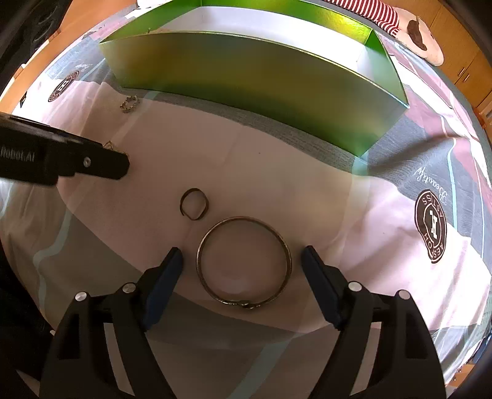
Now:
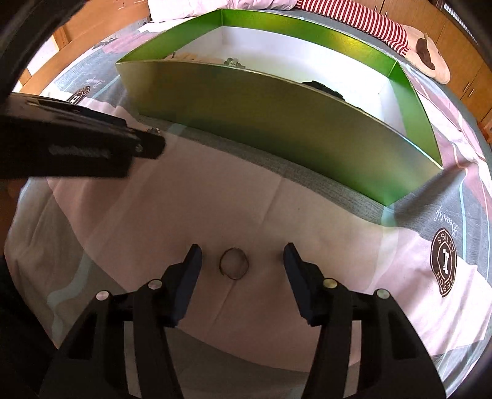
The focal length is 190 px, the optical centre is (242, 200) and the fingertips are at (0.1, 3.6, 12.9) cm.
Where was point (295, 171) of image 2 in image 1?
[256, 119]
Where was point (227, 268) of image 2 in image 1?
[187, 208]
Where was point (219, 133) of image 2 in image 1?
[191, 95]
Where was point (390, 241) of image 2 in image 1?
[361, 189]
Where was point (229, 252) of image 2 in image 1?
[190, 193]
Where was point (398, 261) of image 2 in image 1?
[375, 215]
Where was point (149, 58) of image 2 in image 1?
[128, 35]
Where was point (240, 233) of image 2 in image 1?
[201, 175]
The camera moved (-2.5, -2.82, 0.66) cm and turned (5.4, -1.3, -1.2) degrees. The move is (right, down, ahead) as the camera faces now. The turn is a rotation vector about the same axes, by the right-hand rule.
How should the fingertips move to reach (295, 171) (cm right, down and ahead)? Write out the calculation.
Match in image 1: (256, 119)
Lens distortion: small
Without the rotation = (256, 119) rotated by (-5.4, 1.3, 1.2) degrees = (261, 140)
Shift in x = 261 − 295 = -34 px
Pixels from centre = 261 − 242 = 19 px
Depth = (focal length × move right − pixels from centre × move ahead) ÷ shift = (190 × (-2.5) − 19 × 0.66) ÷ (-34) = (-475 − 12.54) ÷ (-34) = -487.54 ÷ (-34) = 14.3 cm
Right of the camera = (x − centre x) × depth ÷ focal length = (295 − 242) × 14.3 ÷ 190 = 4.0 cm
Down from the camera = (y − centre y) × depth ÷ focal length = (171 − 200) × 14.3 ÷ 190 = -2.2 cm
From the fingertips = (right, down, depth) − fingertips = (4.0, -2.2, 14.3) − (0.1, 3.6, 12.9) = (3.9, -5.8, 1.4) cm
Between the fingers? no
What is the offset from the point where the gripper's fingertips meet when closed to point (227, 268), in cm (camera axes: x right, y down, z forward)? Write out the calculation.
Match in image 1: (187, 208)
Lens distortion: small
Without the rotation = (187, 208) rotated by (-5.4, 1.3, 1.2) degrees = (191, 225)
Shift in y = 225 − 268 = -43 px
Pixels from centre = 225 − 200 = 25 px
Depth = (focal length × move down − pixels from centre × move ahead) ÷ shift = (190 × (-2.82) − 25 × 0.66) ÷ (-43) = (-535.8 − 16.5) ÷ (-43) = -552.3 ÷ (-43) = 12.8 cm
Right of the camera ≈ -1.1 cm
Down from the camera ≈ 4.8 cm
From the fingertips = (right, down, depth) − fingertips = (-1.1, 4.8, 12.8) − (0.1, 3.6, 12.9) = (-1.2, 1.2, -0.1) cm
Between the fingers? maybe
